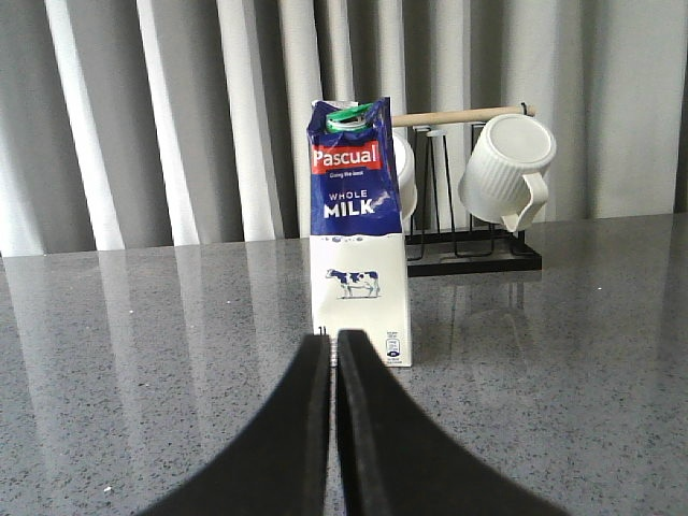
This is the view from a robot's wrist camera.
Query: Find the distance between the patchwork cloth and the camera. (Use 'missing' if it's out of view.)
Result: missing
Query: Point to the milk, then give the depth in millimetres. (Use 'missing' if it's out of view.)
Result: (x=360, y=238), 374 millimetres
